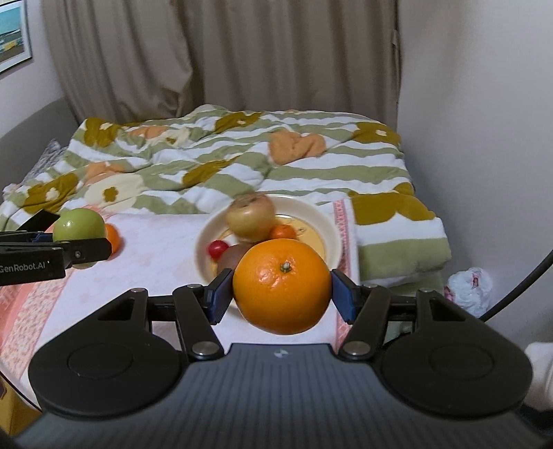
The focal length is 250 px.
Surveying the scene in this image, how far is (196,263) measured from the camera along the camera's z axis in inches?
12.63

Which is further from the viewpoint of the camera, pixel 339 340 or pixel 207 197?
pixel 207 197

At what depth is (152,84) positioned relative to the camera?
1232 mm

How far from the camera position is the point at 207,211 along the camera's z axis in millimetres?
699

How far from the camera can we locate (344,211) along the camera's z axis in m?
0.424

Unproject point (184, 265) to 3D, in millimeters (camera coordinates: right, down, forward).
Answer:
(-140, 76, 356)

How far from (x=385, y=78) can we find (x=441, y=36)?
52.9 cm

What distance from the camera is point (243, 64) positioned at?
125.0 centimetres

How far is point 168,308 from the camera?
0.088 m

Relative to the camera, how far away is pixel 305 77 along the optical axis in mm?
1261

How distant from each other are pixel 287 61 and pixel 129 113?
998 mm

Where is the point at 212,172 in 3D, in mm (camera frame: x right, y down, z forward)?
(-223, -132, 826)

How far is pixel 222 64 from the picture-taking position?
48.45 inches

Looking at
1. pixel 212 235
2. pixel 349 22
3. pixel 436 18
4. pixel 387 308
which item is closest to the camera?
pixel 387 308

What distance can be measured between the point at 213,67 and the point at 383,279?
1.328 m

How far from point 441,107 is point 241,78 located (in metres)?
1.060

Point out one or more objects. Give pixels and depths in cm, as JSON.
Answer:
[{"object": "crinkled plastic bag", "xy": [469, 285], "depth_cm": 53.5}, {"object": "glossy cream bowl", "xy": [321, 221], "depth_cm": 37.2}]

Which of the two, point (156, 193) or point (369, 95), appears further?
point (369, 95)
